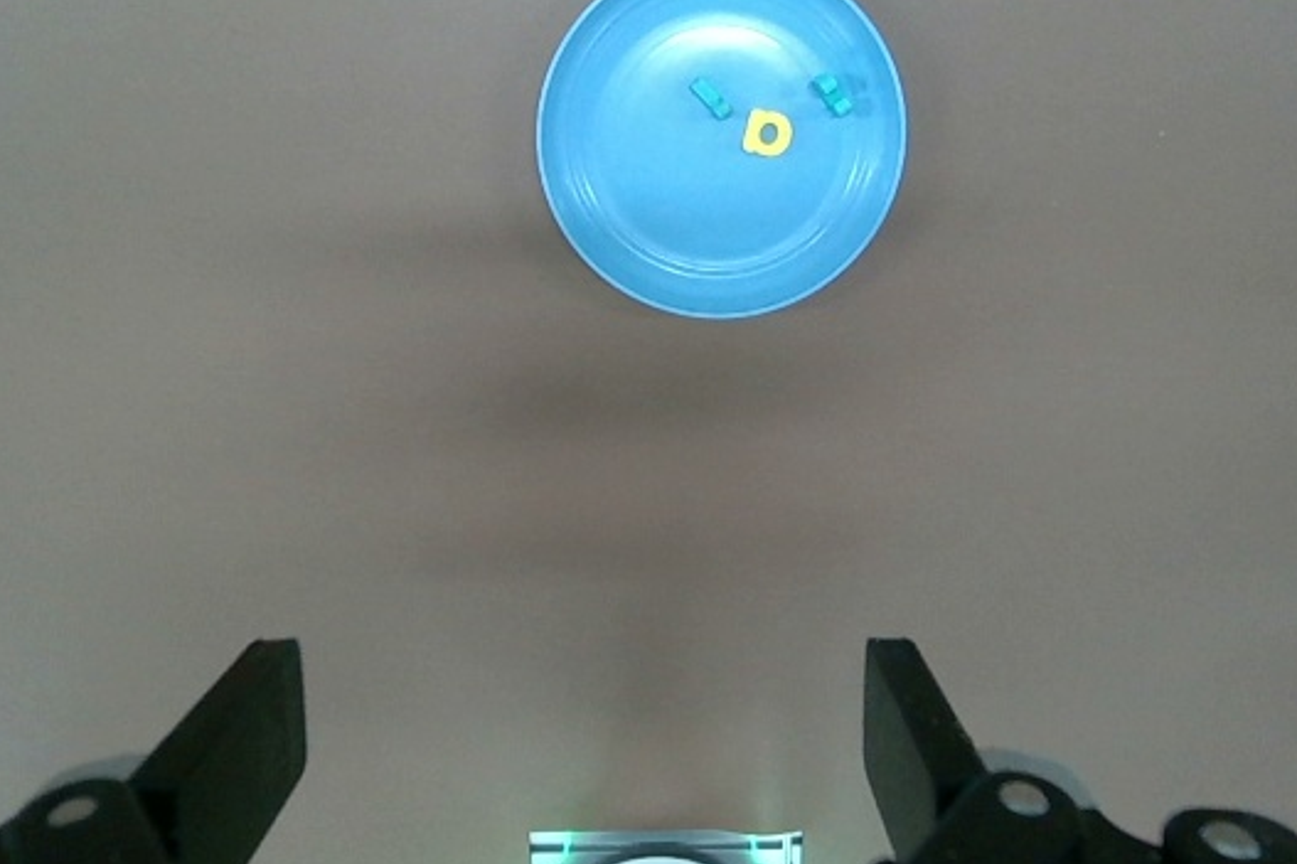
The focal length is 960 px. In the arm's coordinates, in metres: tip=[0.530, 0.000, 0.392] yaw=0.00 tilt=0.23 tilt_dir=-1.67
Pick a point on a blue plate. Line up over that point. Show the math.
Blue plate: pixel (655, 215)
Going straight down, the gripper lands at: (644, 192)
Gap right in the picture ≈ 0.007 m
Gap up in the picture ≈ -0.014 m
Picture right, in the arm's axes = (cos(yaw), sin(yaw)) = (cos(0.00), sin(0.00)) = (1.000, 0.000)
Picture up, in the arm's axes = (-sin(yaw), cos(yaw)) = (0.000, 1.000)
Move = gap right × picture right + gap up × picture up = 0.007 × (1.000, 0.000) + (-0.014) × (0.000, 1.000) = (0.007, -0.014) m
Goal = tip + move = (0.530, 0.000) + (0.007, -0.014) = (0.537, -0.014) m
Length of the move = √(0.007² + (-0.014)²) = 0.016 m
Lined up already (within 0.02 m)? 0.016 < 0.02, so yes
